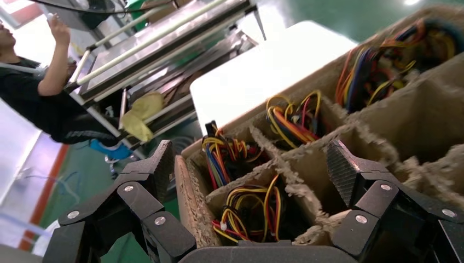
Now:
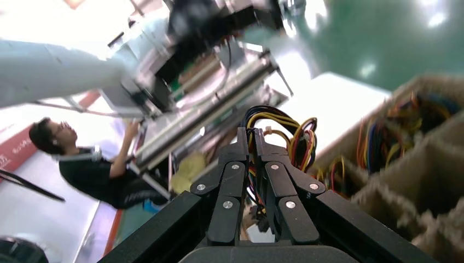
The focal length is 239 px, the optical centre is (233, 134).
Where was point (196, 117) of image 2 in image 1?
[157, 50]
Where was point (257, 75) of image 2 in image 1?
[231, 12]
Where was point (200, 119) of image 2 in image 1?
[161, 53]
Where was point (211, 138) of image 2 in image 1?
[172, 80]
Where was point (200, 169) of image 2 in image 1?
[156, 110]
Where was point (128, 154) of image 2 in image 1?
[71, 82]
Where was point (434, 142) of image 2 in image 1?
[431, 81]
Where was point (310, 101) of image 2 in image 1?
[284, 48]
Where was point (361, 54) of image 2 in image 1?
[341, 16]
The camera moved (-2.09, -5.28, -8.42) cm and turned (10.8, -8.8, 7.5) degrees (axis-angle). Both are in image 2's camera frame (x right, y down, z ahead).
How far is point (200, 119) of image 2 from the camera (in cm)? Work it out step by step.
Same point in image 1: (161, 53)
Lens distortion: small
Without the rotation = (161, 53) rotated by (-10.8, 8.8, -7.5) degrees = (195, 109)
Shift in y = 109 - 119 = -10 px
Pixels from centre = 109 - 134 = -25 px
Depth = (focal length * move down - pixels from centre * move ahead) / shift = (239 * (-5.28) - (-25) * (-8.42)) / (-10) = (-1261.92 - 210.5) / (-10) = -1472.42 / (-10) = 147.2 cm
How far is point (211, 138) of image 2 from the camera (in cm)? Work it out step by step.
Same point in image 1: (172, 80)
Lens distortion: small
Without the rotation = (172, 80) rotated by (-10.8, 8.8, -7.5) degrees = (207, 132)
Shift in y = 132 - 138 = -6 px, too small to triangulate
Estimated depth ~ 208.1 cm
